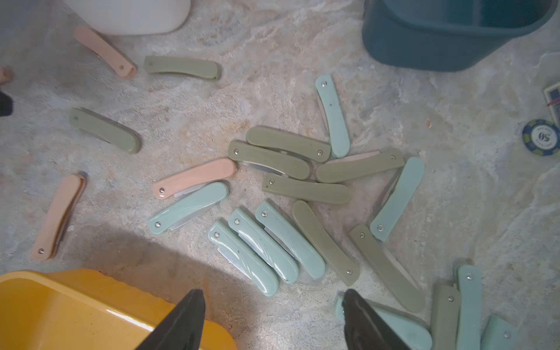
<question>Q: in the gripper's frame, how should the end effector translate to align with the blue box at (439,45)?</question>
<answer>169mm right and 116mm up</answer>
<question>Distance of the blue box at (439,45) from the lens?</question>
<answer>200mm</answer>
